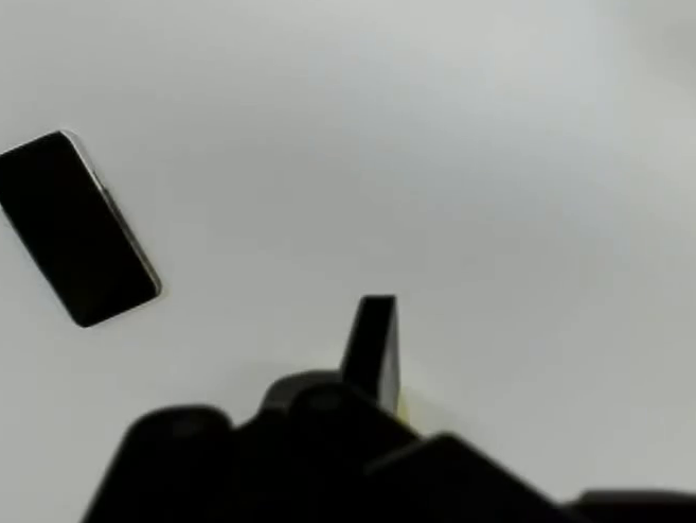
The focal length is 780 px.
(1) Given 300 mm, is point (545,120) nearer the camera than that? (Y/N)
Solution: N.
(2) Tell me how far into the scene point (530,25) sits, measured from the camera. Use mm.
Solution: About 590 mm.
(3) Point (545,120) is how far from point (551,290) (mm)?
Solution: About 147 mm.
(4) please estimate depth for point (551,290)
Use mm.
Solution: About 656 mm.
